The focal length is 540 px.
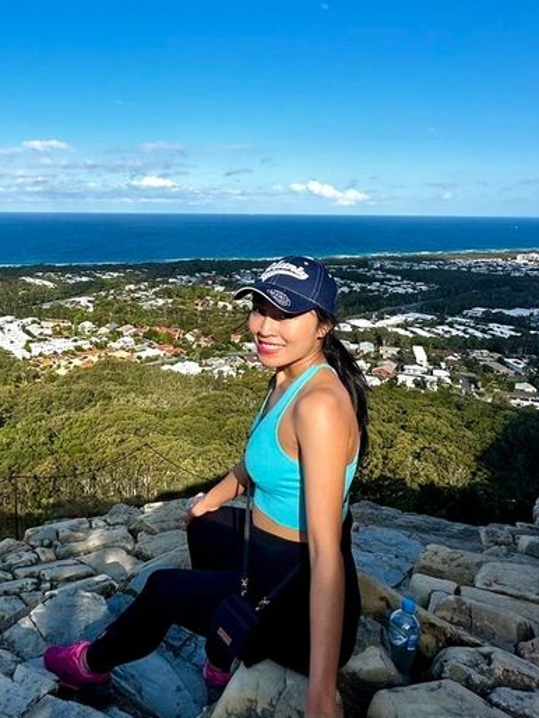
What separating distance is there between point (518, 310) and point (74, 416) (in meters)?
40.6

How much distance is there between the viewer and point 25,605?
12.6ft

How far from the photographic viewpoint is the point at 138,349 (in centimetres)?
2927

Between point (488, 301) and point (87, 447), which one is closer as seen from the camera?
point (87, 447)

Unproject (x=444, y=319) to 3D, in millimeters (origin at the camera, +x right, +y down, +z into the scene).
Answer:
(13592, -3039, 42955)

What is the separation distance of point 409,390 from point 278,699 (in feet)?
72.7

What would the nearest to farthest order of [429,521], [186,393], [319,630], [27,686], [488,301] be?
1. [319,630]
2. [27,686]
3. [429,521]
4. [186,393]
5. [488,301]

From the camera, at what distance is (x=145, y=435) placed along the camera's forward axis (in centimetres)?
1672

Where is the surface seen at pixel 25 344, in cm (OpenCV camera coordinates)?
(-1401, -80, 2996)

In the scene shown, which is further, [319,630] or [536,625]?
[536,625]

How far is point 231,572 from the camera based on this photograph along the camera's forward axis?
85.8 inches

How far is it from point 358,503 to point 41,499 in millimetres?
7565

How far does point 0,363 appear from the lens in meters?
26.3

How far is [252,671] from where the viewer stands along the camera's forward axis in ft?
6.55

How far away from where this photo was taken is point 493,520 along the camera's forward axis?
9.95m

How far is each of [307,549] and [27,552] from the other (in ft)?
14.9

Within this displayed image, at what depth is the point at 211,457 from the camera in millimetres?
14865

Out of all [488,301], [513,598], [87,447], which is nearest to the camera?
[513,598]

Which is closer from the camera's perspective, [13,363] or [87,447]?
[87,447]

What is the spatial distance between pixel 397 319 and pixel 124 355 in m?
22.1

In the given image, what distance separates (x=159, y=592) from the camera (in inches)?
85.7

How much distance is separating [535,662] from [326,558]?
5.07 ft

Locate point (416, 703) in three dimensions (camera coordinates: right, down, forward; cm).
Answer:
(52, 124, 192)
